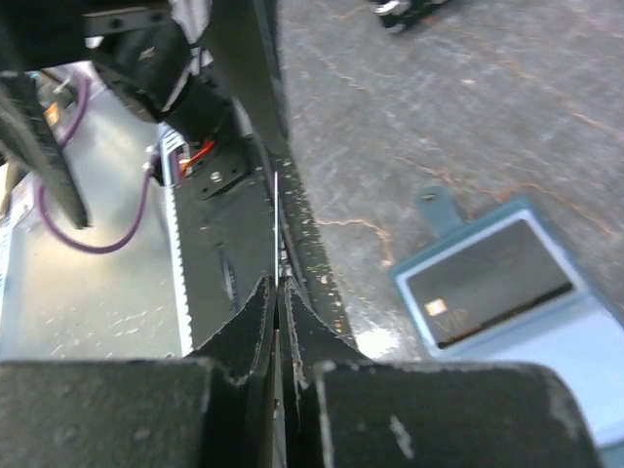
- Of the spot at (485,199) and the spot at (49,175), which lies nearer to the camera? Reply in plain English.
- The spot at (49,175), by the look of it.
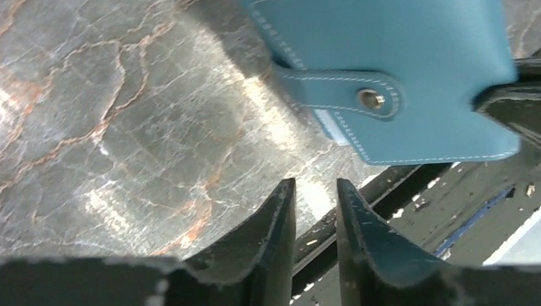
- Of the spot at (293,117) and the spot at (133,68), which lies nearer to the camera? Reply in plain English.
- The spot at (133,68), by the look of it.
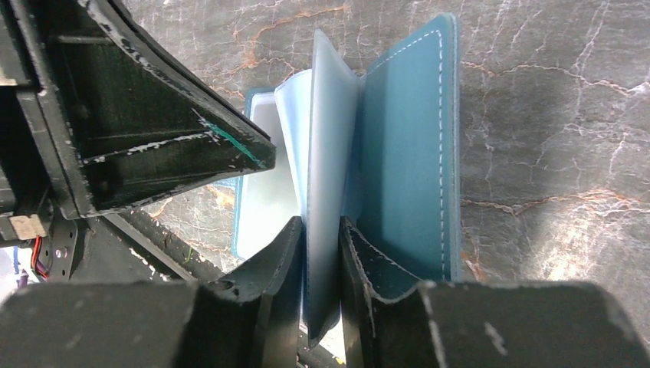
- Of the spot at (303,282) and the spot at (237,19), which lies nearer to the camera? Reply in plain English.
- The spot at (303,282), by the look of it.
